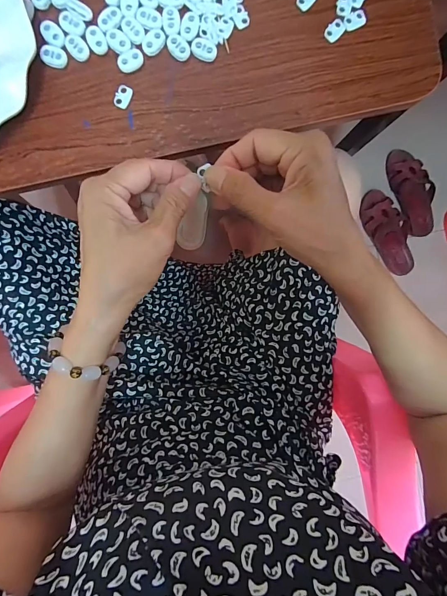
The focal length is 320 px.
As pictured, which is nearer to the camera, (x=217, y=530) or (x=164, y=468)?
(x=217, y=530)

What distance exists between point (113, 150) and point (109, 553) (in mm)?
308

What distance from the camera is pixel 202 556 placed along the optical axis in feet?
0.641

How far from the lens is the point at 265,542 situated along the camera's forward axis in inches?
7.86

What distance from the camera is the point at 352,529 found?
0.194m

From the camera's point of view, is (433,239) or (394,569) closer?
(394,569)

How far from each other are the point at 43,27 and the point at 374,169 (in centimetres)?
80.0

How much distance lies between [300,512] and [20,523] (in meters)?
0.219

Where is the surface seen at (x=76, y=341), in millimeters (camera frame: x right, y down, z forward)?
(-104, 31, 222)

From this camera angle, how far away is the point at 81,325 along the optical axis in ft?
0.714

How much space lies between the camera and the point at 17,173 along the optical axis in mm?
283

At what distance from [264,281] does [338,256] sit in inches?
7.97

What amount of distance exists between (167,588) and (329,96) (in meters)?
0.386

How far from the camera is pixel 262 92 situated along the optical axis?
29.3 cm

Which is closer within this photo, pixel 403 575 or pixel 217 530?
pixel 403 575

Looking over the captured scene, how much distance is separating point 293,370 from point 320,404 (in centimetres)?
6.1

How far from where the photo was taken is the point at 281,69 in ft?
0.960

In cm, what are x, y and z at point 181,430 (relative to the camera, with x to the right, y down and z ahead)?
(-4.8, 14.9, 35.1)

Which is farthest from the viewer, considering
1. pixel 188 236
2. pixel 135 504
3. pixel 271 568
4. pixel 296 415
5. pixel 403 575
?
pixel 188 236

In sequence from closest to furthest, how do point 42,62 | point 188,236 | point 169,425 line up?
1. point 42,62
2. point 169,425
3. point 188,236

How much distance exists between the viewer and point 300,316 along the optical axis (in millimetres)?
402

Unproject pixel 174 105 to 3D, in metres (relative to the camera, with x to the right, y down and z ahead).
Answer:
(-0.045, -0.173, 0.292)

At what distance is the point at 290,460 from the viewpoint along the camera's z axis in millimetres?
332
